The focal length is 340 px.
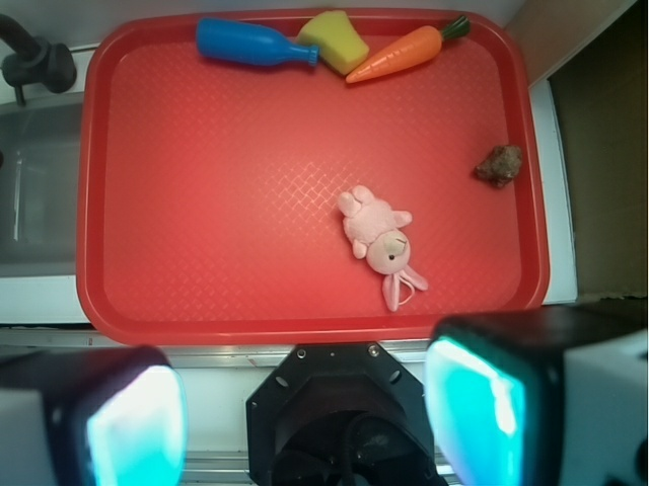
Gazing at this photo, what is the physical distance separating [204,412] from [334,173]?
25.2 centimetres

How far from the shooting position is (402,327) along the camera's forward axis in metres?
0.285

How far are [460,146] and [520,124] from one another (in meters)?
0.060

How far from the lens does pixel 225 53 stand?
30.1 cm

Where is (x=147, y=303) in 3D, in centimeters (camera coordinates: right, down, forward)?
(-14.6, 5.0, 30.0)

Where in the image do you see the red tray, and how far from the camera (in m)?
(203, 203), 0.308 m

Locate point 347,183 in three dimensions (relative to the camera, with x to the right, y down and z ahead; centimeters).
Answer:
(3.6, -6.0, 31.2)

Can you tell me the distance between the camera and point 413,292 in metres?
0.300

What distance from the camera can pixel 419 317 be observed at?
29.7 cm

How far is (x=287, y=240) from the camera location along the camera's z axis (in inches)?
12.06

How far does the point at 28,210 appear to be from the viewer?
31.4 cm

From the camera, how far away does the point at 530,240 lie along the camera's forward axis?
30.0 centimetres

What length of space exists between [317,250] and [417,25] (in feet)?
0.787

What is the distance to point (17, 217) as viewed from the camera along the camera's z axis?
31.3 centimetres

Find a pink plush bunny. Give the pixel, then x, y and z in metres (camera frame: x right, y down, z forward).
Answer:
[380, 242], at (0.062, -0.005, 0.286)

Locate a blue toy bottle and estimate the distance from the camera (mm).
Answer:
[254,43], 293 mm

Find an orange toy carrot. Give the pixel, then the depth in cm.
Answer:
[401, 53], 30.2 cm

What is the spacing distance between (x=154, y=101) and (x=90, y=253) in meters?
0.156

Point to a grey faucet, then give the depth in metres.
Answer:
[30, 61], 0.280 metres

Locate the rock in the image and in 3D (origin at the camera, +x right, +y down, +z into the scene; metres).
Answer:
[501, 165], at (0.175, -0.075, 0.295)
